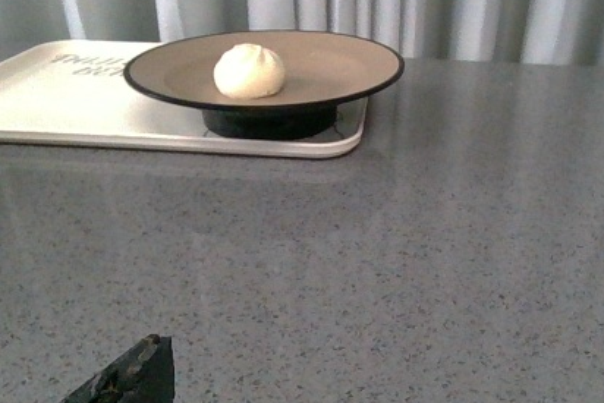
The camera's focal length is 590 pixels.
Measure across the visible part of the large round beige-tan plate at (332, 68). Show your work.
True size: about 22.2 cm
Edge pixels: (123, 72), (400, 72)
Size in pixels = 400 - 123 = 277 px
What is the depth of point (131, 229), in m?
0.354
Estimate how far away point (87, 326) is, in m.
0.275
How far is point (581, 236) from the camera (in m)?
0.353
